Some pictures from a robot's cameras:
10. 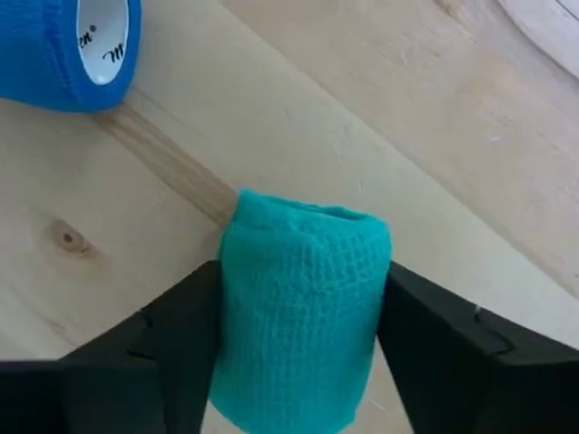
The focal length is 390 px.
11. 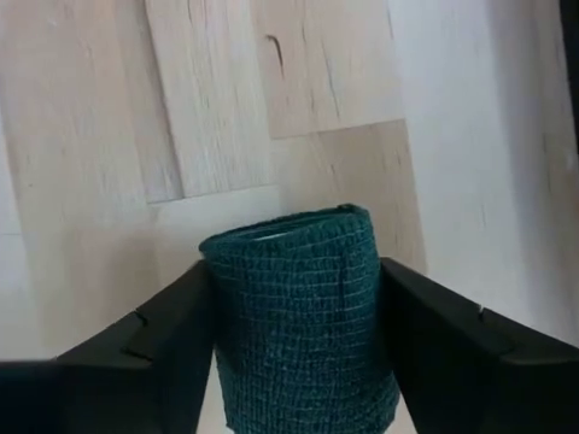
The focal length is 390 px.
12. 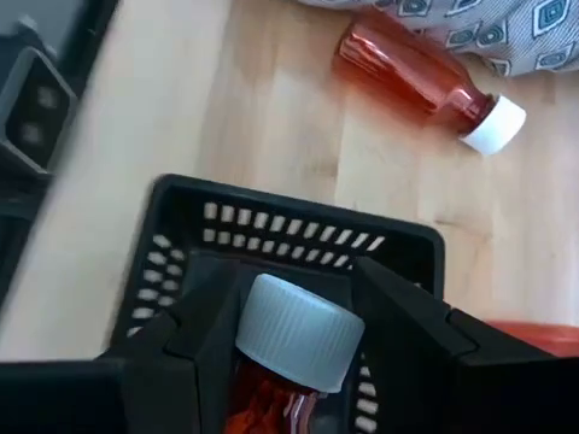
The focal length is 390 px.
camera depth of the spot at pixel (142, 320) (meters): 0.141
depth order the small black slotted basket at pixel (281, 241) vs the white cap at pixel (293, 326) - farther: small black slotted basket
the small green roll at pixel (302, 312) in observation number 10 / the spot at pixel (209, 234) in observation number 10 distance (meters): 0.051
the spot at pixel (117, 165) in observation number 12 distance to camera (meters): 0.198
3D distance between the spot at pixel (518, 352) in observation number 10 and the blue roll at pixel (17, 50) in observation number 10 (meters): 0.117
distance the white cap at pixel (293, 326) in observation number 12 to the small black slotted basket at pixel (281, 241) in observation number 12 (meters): 0.083
